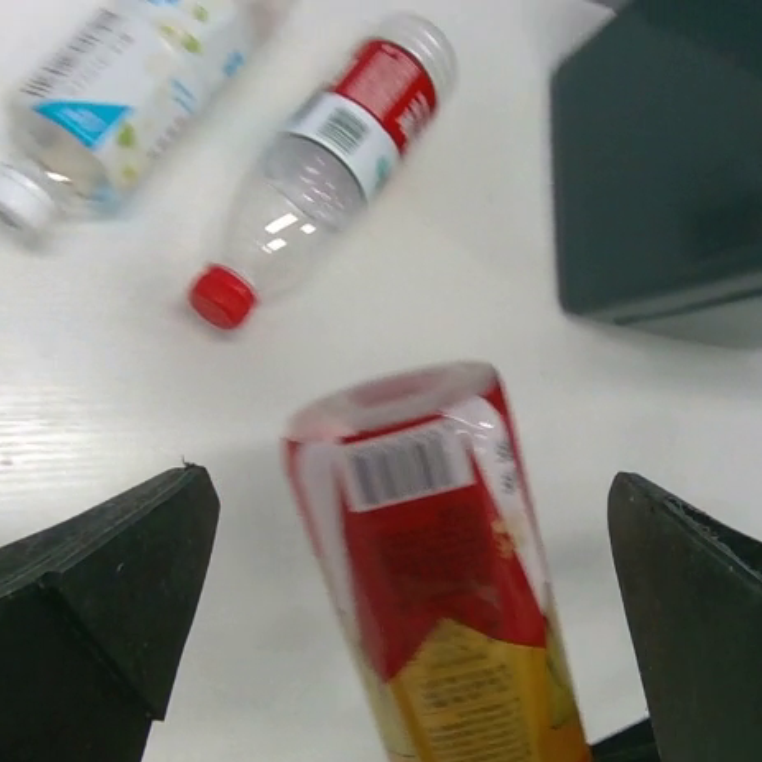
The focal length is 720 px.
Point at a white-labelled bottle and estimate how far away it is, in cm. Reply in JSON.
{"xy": [341, 147], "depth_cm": 38.0}
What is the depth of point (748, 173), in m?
0.399
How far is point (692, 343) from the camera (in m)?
0.621
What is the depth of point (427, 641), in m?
0.191
